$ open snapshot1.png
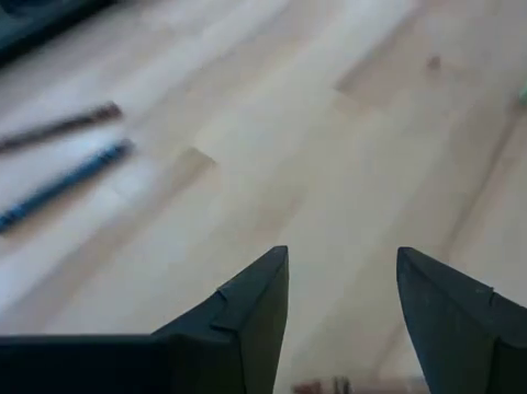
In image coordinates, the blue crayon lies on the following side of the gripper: left.
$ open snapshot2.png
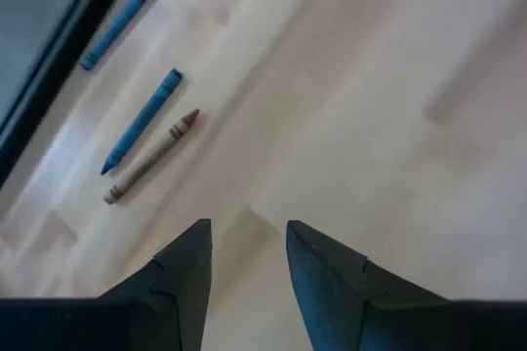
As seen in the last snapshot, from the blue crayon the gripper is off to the right.
